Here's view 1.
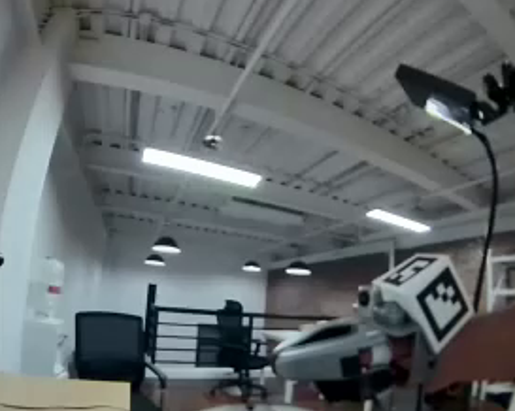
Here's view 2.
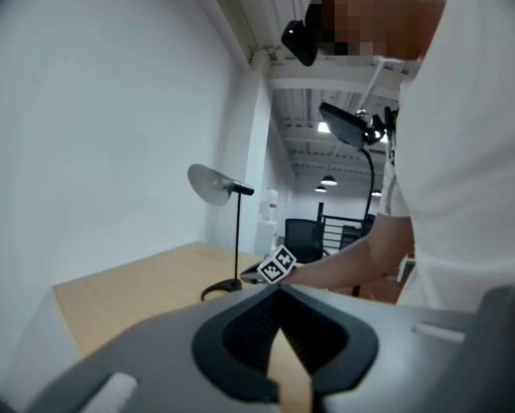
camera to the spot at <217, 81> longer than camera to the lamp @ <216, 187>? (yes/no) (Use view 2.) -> Yes
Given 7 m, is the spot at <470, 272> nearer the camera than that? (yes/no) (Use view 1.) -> Yes
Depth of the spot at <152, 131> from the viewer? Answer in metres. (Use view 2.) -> 0.7 m
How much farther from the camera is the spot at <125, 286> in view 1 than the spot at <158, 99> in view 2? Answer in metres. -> 3.3 m
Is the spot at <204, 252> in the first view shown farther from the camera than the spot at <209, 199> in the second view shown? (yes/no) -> Yes
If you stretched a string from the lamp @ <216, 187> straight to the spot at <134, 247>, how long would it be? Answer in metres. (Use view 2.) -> 0.7 m
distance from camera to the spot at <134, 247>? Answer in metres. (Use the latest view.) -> 0.7 m
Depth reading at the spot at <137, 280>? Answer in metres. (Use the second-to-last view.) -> 4.1 m
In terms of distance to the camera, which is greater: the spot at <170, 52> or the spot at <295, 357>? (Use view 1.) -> The spot at <170, 52>
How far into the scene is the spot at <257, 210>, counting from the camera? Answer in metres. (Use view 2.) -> 1.8 m
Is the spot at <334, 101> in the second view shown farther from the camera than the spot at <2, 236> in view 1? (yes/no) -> Yes
